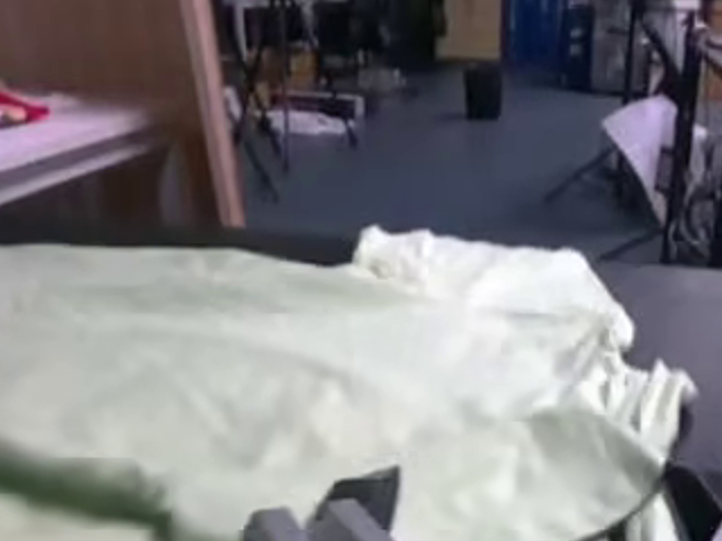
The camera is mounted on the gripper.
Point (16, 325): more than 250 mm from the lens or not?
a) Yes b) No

a) Yes

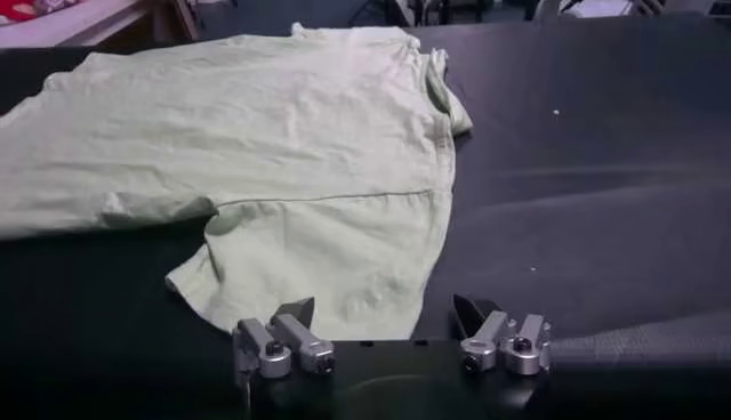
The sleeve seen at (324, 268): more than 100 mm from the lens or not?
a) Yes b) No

a) Yes

